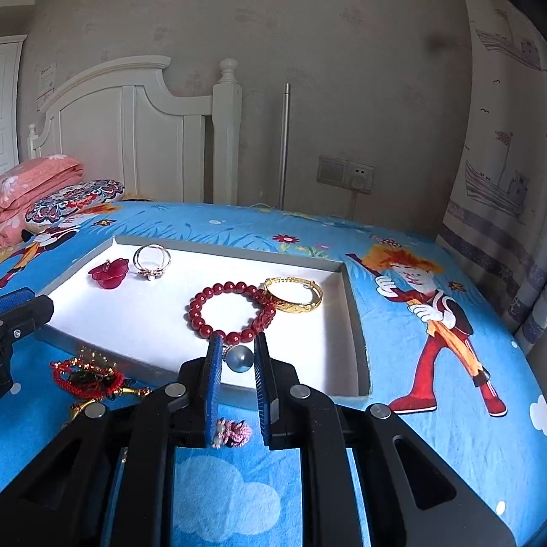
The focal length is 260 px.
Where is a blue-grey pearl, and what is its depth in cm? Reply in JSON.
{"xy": [239, 359], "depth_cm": 11.4}
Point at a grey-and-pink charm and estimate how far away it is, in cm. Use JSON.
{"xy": [234, 434], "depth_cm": 13.4}
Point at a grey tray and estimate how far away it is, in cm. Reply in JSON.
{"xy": [354, 320], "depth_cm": 20.2}
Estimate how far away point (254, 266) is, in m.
0.29
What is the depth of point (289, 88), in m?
0.57
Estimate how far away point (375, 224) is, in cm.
73.6
